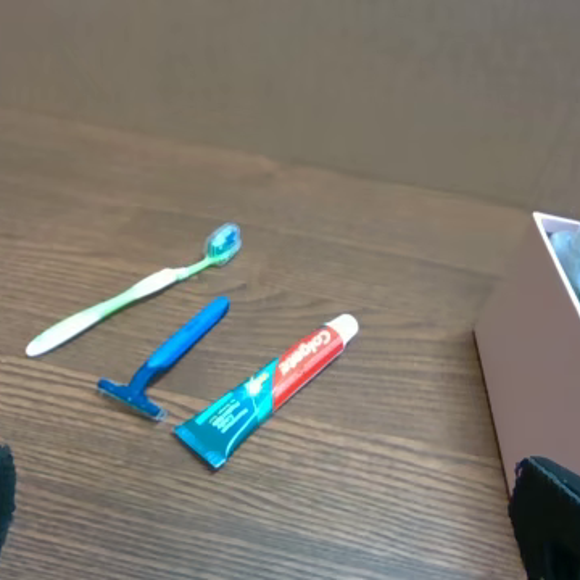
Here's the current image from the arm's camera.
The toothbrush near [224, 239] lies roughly 0.33 metres from the fingertips.
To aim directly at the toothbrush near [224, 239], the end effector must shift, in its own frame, down.
